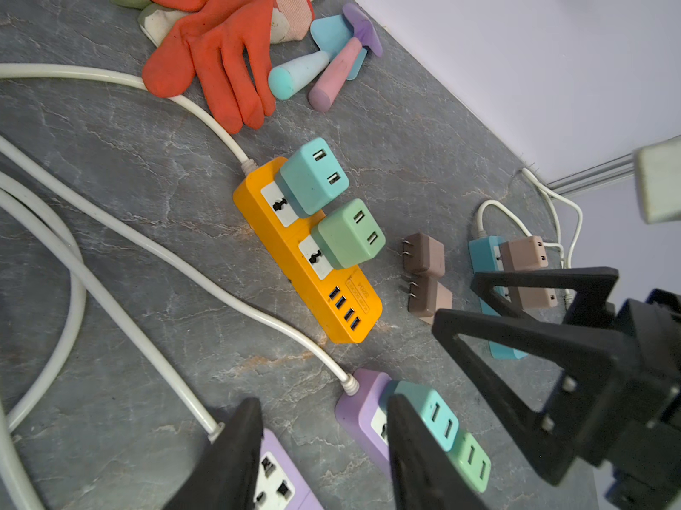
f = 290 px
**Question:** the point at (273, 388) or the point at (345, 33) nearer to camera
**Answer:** The point at (273, 388).

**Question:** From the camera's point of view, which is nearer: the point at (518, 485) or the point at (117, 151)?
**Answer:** The point at (117, 151).

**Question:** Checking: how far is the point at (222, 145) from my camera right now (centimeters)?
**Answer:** 23.7 cm.

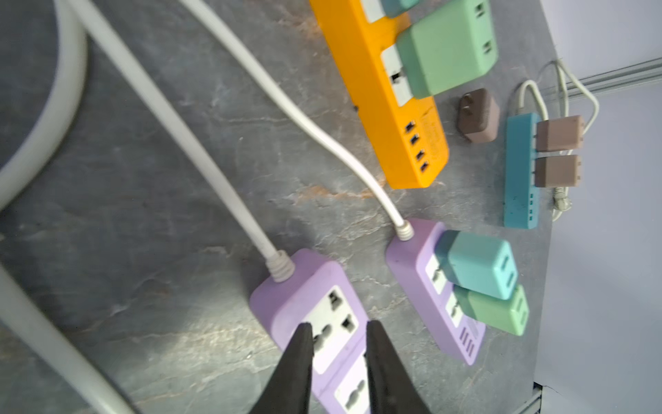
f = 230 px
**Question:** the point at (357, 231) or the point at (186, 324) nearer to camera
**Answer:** The point at (186, 324).

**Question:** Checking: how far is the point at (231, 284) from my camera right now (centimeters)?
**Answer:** 12.7 cm.

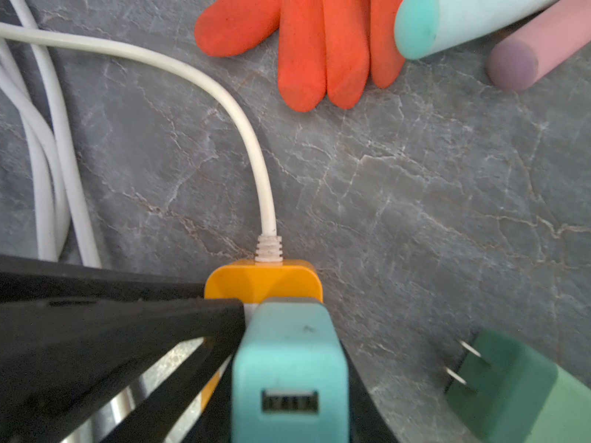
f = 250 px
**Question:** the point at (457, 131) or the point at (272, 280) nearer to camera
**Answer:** The point at (272, 280).

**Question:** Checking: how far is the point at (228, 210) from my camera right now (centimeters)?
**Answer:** 13.6 cm.

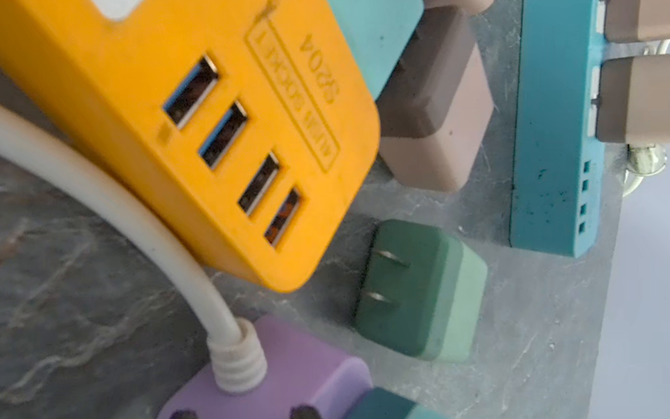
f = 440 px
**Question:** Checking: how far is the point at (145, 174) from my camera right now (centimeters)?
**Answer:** 7.2 cm.

